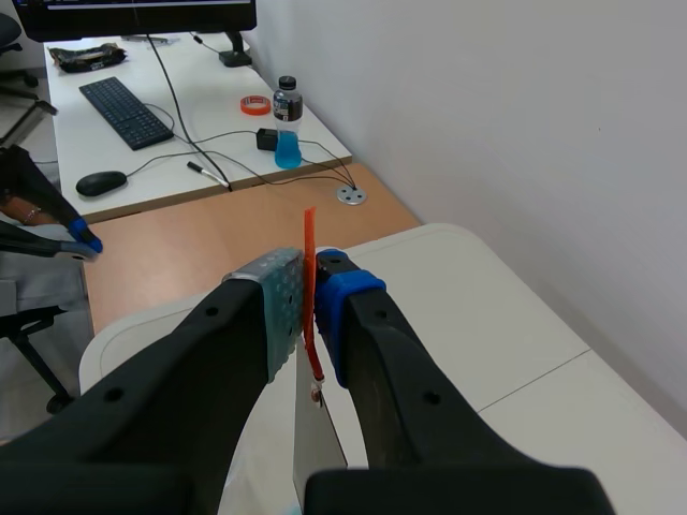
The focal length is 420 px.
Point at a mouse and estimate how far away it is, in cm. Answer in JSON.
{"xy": [100, 184], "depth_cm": 92.1}
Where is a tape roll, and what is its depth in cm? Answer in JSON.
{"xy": [257, 104], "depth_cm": 125.3}
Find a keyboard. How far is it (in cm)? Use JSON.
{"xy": [128, 109], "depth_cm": 115.3}
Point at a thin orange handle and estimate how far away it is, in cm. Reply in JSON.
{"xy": [309, 268], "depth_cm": 12.4}
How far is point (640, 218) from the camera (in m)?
0.546
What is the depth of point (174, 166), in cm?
101.9
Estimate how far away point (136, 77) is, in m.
1.316
